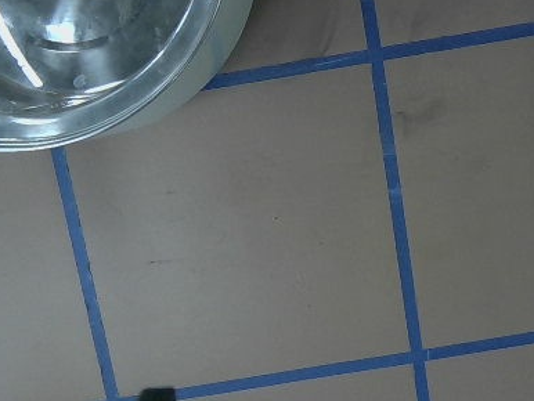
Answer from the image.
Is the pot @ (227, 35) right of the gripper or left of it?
Left.

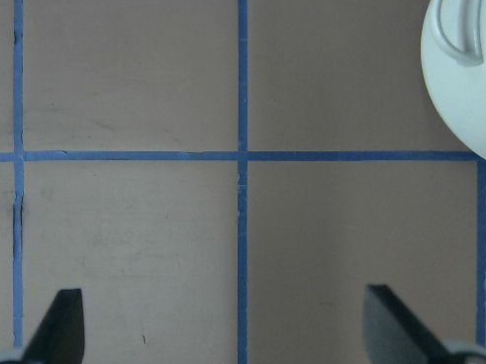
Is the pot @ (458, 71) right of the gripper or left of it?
Right.

